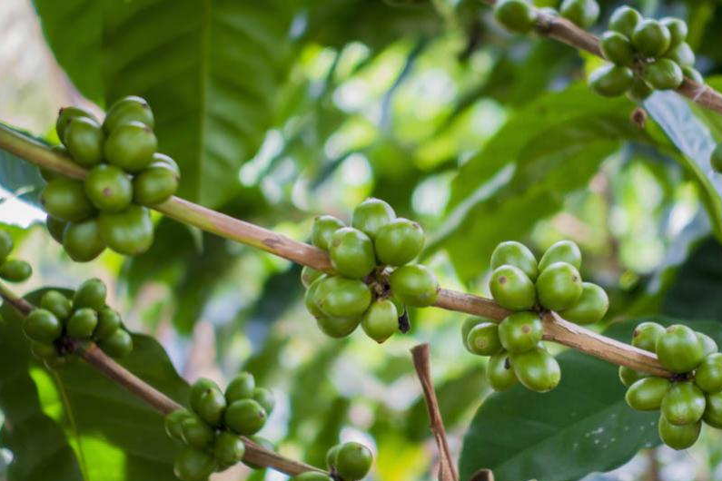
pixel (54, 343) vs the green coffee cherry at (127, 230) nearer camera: The green coffee cherry at (127, 230).
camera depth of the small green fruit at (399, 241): 33.1cm.
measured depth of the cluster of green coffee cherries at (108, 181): 31.7cm.
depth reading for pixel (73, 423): 48.0cm.
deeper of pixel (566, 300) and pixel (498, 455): Pixel (498, 455).
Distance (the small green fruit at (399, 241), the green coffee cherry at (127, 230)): 6.5cm.
